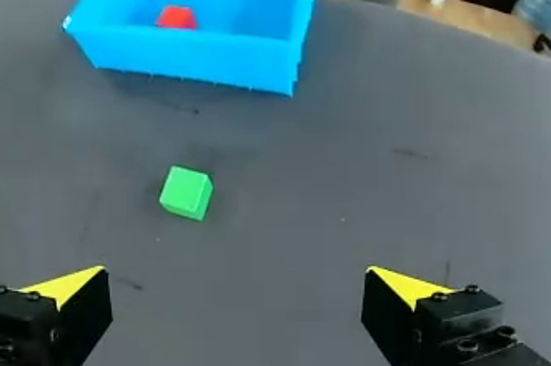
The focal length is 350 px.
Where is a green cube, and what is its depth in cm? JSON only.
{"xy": [188, 187], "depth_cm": 25.5}
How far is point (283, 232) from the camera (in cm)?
26.3
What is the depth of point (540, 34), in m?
1.15
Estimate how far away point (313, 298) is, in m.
0.24
